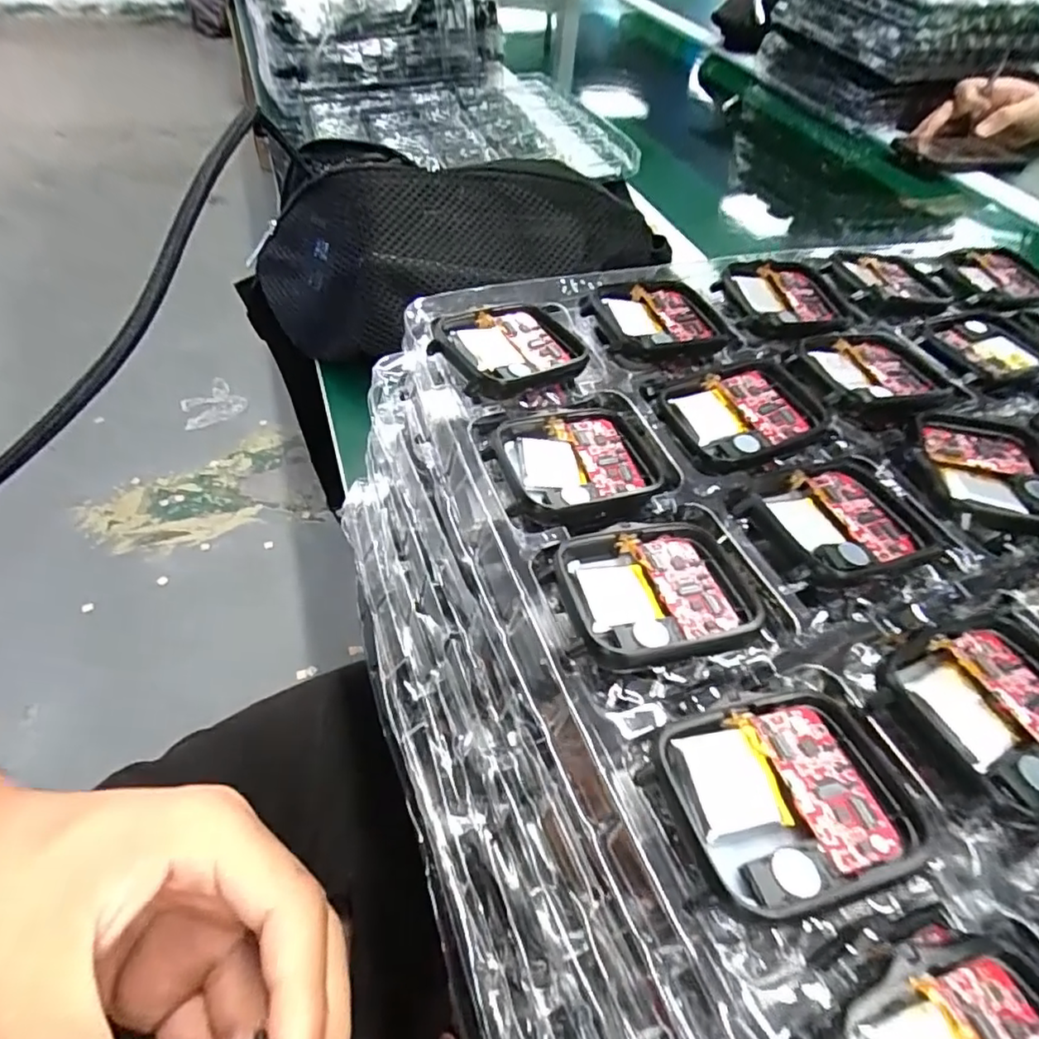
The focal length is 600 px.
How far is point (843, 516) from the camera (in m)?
0.16
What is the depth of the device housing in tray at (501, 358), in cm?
19.9
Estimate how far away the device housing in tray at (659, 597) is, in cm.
14.5
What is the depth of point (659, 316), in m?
0.21
